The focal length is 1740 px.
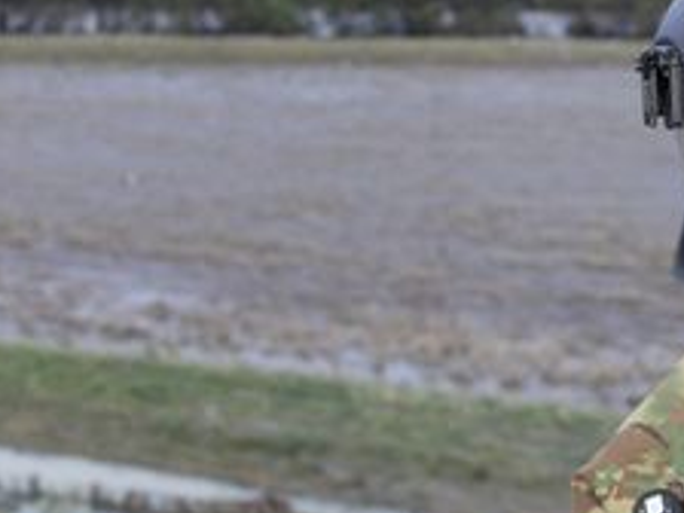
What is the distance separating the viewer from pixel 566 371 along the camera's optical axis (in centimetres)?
1195

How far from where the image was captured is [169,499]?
8.17 meters

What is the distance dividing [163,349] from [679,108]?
10.1 metres

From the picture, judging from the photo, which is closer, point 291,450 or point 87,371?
point 291,450

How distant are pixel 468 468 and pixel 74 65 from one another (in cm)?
4516

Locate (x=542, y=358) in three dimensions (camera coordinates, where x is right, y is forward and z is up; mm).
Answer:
(1423, 12339, -728)

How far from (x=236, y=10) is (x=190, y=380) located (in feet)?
188

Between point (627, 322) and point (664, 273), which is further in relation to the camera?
point (664, 273)

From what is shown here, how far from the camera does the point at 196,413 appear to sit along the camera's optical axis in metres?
9.64

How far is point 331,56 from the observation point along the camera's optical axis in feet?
191

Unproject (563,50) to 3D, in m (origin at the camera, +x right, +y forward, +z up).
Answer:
(7.47, 58.90, 6.95)

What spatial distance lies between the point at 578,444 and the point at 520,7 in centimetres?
5758

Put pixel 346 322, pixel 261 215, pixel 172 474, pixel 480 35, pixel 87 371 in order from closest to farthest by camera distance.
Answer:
pixel 172 474 → pixel 87 371 → pixel 346 322 → pixel 261 215 → pixel 480 35

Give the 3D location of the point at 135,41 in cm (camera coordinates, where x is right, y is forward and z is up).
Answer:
(-701, 5976, 732)

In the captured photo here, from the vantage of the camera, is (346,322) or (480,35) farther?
(480,35)

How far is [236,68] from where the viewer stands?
5324 centimetres

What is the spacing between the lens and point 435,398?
10.3 meters

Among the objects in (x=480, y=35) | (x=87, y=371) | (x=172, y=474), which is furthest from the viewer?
(x=480, y=35)

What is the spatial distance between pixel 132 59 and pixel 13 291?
132 feet

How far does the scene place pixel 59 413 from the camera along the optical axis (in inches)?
383

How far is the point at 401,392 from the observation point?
10385 millimetres

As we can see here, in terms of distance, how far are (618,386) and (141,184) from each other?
12895mm

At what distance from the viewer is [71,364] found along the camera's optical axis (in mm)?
10829
